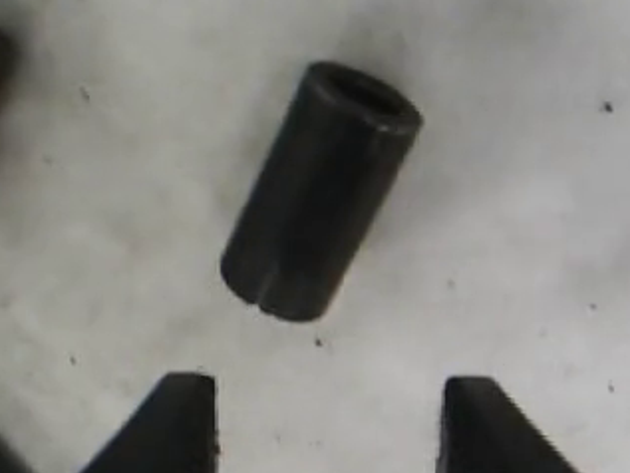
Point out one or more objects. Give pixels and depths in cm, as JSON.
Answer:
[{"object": "black sleeve", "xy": [322, 191], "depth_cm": 13.5}]

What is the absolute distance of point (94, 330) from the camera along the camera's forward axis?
0.559 ft

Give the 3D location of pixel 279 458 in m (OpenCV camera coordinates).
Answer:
(-0.006, 0.038, 0.171)

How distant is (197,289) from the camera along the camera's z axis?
0.534 ft

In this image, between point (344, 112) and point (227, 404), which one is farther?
point (227, 404)

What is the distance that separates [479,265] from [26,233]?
0.248ft

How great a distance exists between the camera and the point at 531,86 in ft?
0.454

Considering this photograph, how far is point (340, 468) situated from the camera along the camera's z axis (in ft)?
0.553

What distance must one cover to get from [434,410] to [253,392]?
3.0 cm

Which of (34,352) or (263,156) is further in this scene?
(34,352)

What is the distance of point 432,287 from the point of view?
153mm

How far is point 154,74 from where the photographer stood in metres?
0.151

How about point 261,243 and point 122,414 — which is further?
point 122,414

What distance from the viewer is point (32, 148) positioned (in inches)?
6.30

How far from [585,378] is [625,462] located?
15 mm

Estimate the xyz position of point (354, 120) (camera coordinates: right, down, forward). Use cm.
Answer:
(0.5, -1.6, 13.0)

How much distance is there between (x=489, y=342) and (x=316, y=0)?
0.059 metres

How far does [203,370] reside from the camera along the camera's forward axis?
0.551 feet
